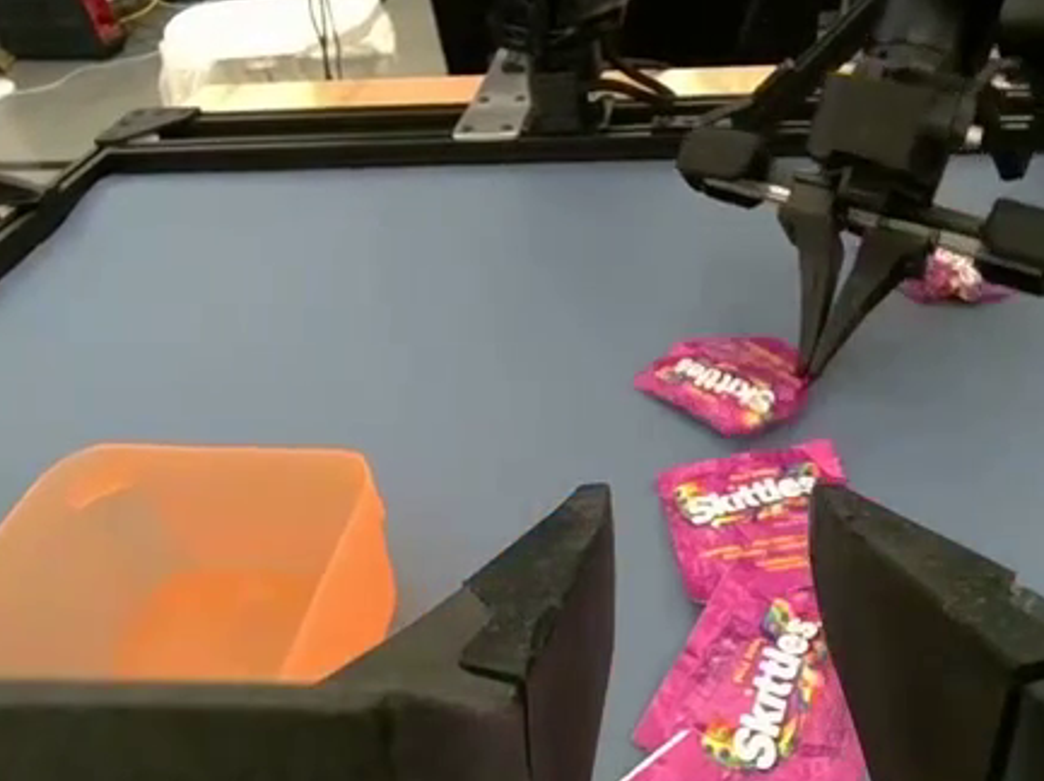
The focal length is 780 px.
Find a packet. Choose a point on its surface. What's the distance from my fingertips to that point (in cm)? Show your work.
Where the fingertips would meet: at (712, 534), depth ≈ 11.0 cm
Packet: at (722, 384), depth ≈ 38.7 cm
Forward = object depth - fingertip depth = 38.7 - 11.0 = 27.7 cm
Right of the fingertips ≈ 3.0 cm
Down from the fingertips ≈ -2.6 cm
Straight-line distance = √(forward² + right² + down²) = √(27.7² + 3.0² + (-2.6)²) = 28.0 cm
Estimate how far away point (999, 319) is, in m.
0.420
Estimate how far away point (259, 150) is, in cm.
59.6
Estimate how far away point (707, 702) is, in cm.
27.2
